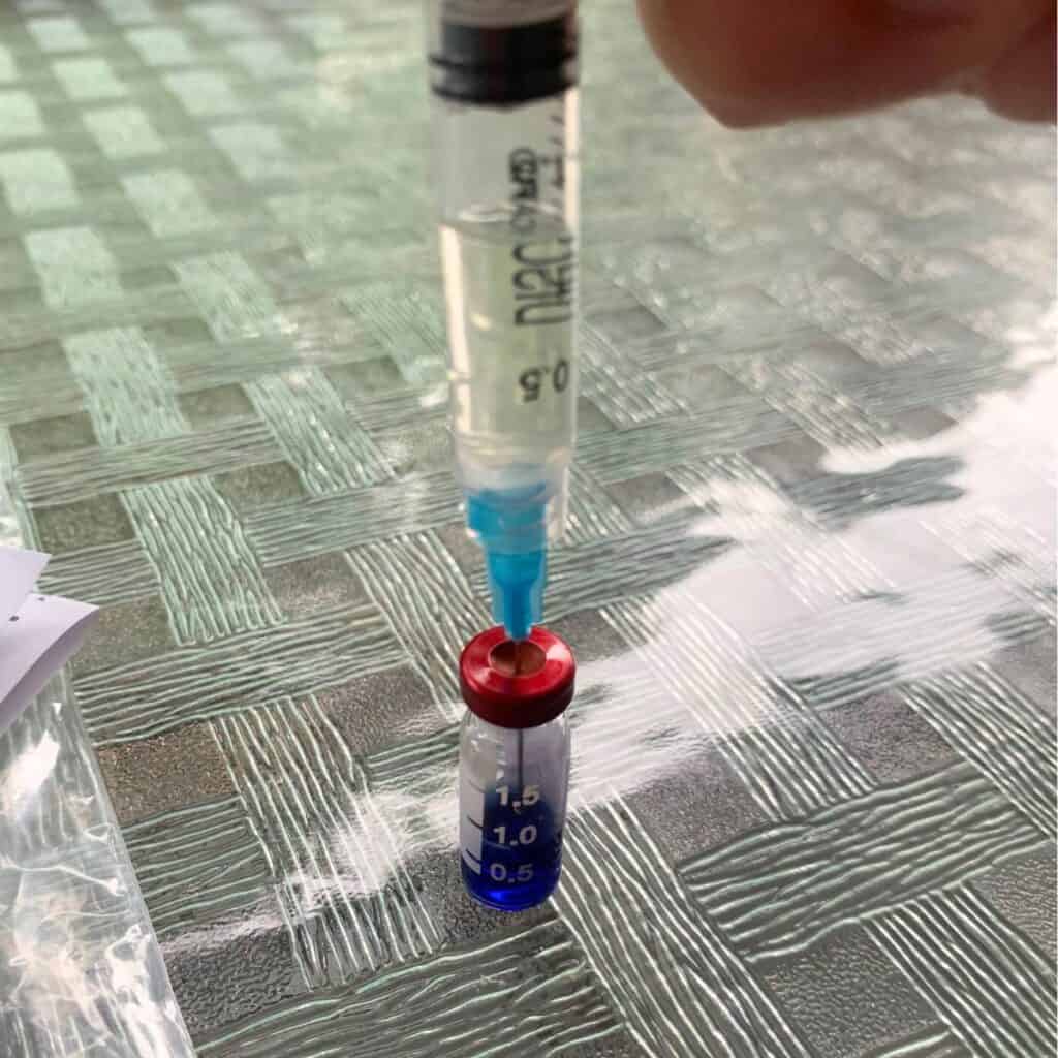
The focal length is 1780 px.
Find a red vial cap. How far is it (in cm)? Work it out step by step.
Position in the image: (517, 677)
Opposite edges: (459, 675), (572, 679)
Apparent size = √((572 − 459)² + (679 − 675)²) = 113 px
Physical size ≈ 1.0 cm
Depth = focal length × physical size ÷ apparent size = 1780 × 1.0 ÷ 113 = 15.8 cm
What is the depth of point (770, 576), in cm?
22.7
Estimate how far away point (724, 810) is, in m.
0.189
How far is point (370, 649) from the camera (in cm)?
21.0
